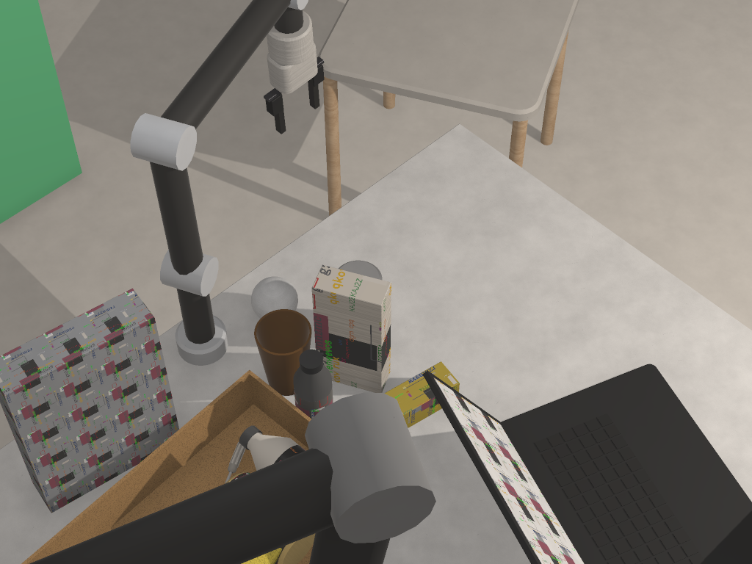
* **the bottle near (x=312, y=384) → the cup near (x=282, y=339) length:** 14 cm
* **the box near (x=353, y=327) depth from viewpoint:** 172 cm
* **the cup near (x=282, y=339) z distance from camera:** 181 cm
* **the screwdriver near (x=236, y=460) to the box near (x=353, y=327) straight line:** 23 cm
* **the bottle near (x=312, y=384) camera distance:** 169 cm
